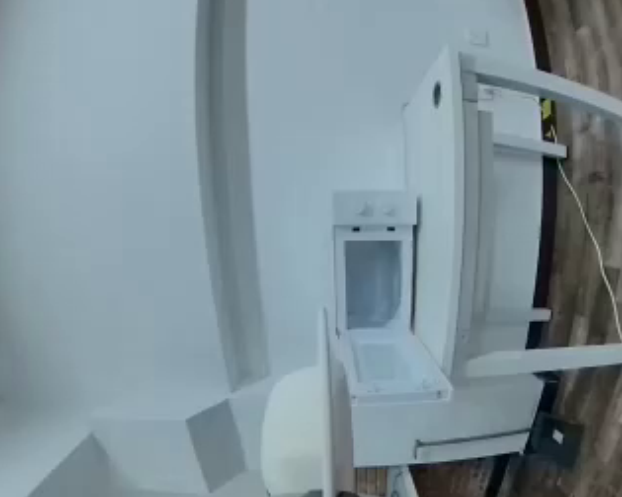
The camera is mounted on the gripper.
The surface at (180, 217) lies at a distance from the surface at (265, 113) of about 52.8 cm.
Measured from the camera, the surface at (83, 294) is 114.2 cm away.
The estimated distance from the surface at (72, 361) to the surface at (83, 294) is 35.9 cm.
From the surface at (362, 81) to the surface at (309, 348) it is 113.8 cm.
